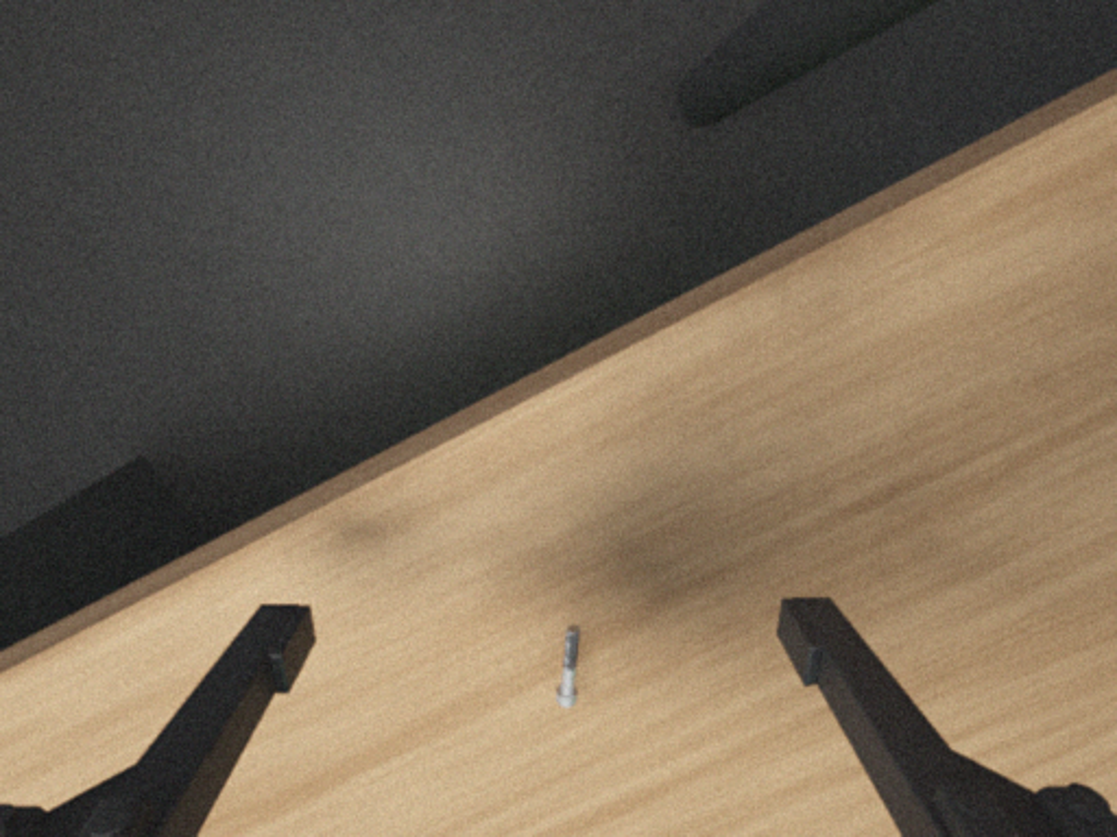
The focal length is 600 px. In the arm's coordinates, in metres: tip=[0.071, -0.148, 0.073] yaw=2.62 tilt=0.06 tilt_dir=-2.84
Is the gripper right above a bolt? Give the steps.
Bolt: pixel (570, 659)
Where the gripper would land: (541, 526)
Error right in the image ≈ 0.009 m
Error up in the image ≈ -0.040 m
Image right, in the arm's axes = (cos(yaw), sin(yaw)) = (cos(2.62), sin(2.62)) = (-0.867, 0.498)
Image up, in the arm's axes = (-sin(yaw), cos(yaw)) = (-0.498, -0.867)
Move = error right × image right + error up × image up = 0.009 × (-0.867, 0.498) + (-0.040) × (-0.498, -0.867) = (0.012, 0.039) m
Target = tip + move = (0.071, -0.148) + (0.012, 0.039) = (0.083, -0.109) m
Length of the move = √(0.012² + 0.039²) = 0.041 m
Lined up (within 0.02 m)? 0.041 ≥ 0.02, so no
